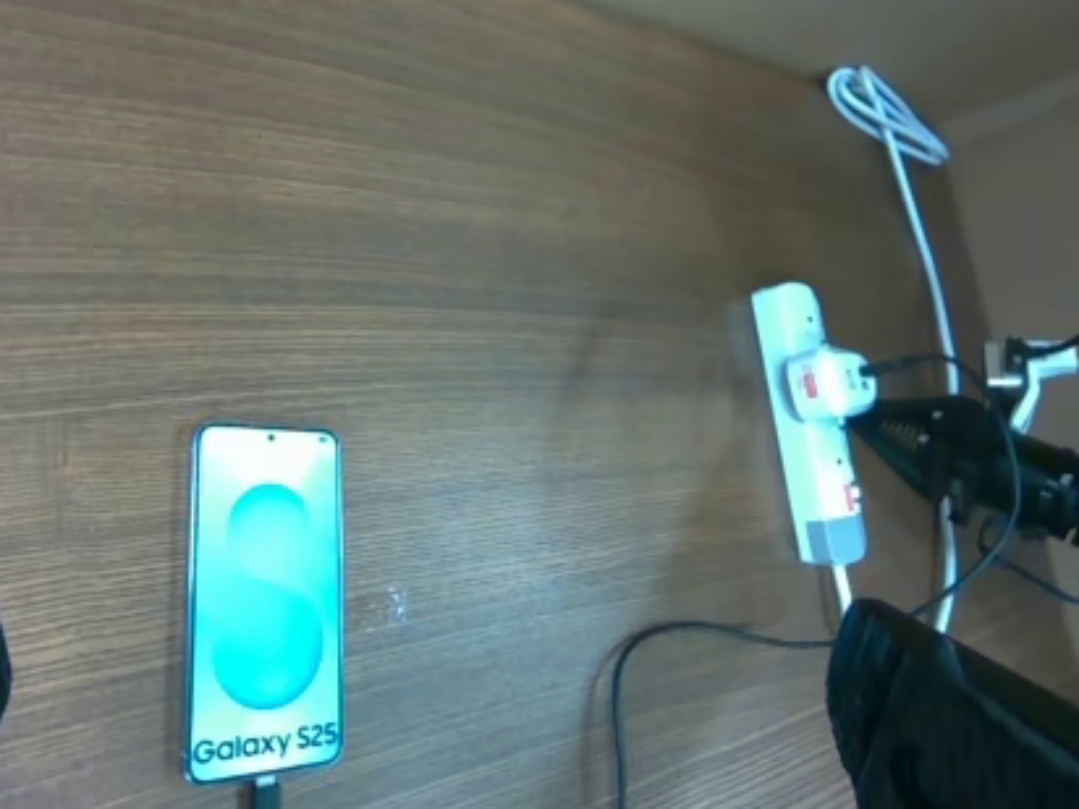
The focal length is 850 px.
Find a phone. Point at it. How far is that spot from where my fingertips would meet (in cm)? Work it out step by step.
Where the fingertips would meet: at (422, 641), depth ≈ 9.5 cm
Phone: at (263, 616), depth ≈ 36.4 cm
Forward = object depth - fingertip depth = 36.4 - 9.5 = 26.9 cm
Right of the fingertips ≈ -7.1 cm
Down from the fingertips ≈ 8.5 cm
Straight-line distance = √(forward² + right² + down²) = √(26.9² + (-7.1)² + 8.5²) = 29.1 cm
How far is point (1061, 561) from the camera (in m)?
0.833
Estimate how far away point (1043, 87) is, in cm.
83.5
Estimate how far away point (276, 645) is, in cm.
36.4
